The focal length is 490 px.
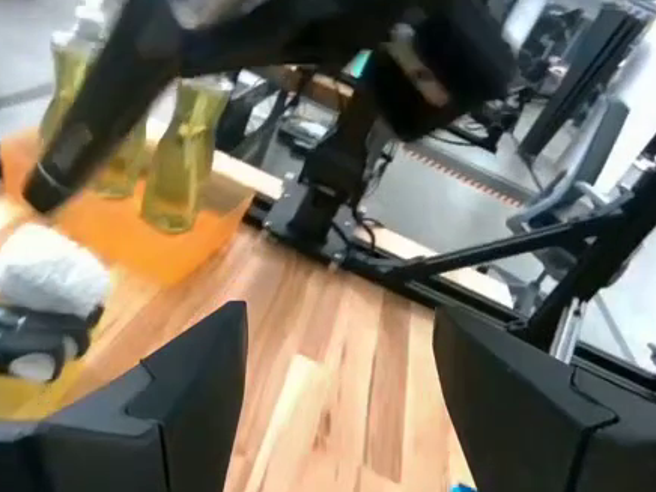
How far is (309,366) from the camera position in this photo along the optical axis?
0.527 meters

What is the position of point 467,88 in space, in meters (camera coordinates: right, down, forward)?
(0.052, -0.059, 0.184)

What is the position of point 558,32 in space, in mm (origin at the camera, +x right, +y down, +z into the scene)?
(2007, -1865, 4310)

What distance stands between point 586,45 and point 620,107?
233.1cm

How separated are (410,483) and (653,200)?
1.432 feet

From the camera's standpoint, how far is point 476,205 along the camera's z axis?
384.6cm

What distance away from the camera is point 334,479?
427 millimetres

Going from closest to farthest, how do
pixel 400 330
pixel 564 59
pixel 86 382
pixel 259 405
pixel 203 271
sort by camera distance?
pixel 86 382 → pixel 259 405 → pixel 203 271 → pixel 400 330 → pixel 564 59

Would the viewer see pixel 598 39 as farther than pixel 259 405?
Yes

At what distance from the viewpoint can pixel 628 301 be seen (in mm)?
2972

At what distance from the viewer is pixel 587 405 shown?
0.065 m

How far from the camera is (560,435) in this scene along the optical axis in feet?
0.213

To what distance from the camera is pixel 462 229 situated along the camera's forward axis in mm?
3311

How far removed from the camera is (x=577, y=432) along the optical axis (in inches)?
2.42

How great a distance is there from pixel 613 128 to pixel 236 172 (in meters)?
2.189

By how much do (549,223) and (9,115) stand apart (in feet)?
8.523

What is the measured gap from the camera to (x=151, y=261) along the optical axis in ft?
1.792

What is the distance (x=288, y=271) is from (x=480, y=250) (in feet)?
0.849

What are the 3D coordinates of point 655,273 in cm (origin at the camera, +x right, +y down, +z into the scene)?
(223.5, 18.6, 341.7)

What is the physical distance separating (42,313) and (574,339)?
2.054ft

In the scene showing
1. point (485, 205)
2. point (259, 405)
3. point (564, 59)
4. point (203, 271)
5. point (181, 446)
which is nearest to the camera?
point (181, 446)

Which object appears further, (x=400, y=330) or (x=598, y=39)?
(x=598, y=39)

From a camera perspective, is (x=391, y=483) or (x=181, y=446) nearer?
(x=181, y=446)
